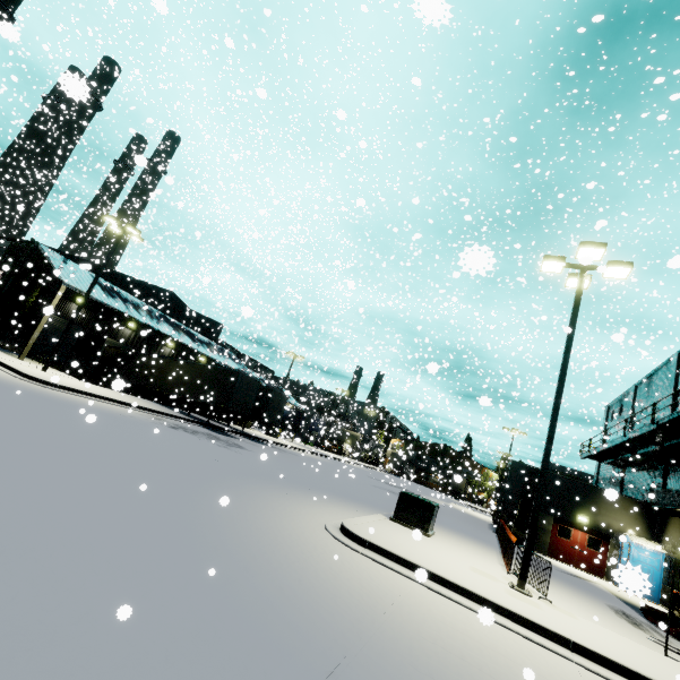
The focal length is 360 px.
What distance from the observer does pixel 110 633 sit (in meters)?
3.07

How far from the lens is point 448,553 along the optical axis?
35.7ft

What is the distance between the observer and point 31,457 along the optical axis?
21.7 feet

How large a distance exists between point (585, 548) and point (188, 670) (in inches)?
1070

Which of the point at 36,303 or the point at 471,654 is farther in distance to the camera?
the point at 36,303

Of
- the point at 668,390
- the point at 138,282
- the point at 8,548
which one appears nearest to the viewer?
the point at 8,548

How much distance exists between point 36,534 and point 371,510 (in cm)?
1352

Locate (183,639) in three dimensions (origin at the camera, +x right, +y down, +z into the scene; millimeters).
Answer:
(-1476, 2832, 3328)

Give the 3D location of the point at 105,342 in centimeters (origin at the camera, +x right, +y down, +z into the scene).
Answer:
(-2131, 30, 3238)

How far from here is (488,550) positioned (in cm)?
1474

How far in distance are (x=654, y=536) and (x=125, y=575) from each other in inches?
1124

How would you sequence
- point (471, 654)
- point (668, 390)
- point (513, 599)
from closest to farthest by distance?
1. point (471, 654)
2. point (513, 599)
3. point (668, 390)

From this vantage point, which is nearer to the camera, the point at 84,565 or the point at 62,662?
the point at 62,662

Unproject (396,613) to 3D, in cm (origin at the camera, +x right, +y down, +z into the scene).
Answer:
(90, 442, 577)

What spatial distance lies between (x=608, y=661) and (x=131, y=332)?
124 feet

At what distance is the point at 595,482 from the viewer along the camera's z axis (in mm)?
35959

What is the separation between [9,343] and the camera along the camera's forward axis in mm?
25979

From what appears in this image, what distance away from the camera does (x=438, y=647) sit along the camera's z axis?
5122 millimetres

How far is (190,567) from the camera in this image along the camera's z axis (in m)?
4.75

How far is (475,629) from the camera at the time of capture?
20.9 feet

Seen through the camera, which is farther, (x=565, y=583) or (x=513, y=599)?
(x=565, y=583)

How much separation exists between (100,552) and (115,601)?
1.04 m

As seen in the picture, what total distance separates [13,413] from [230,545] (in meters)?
7.79
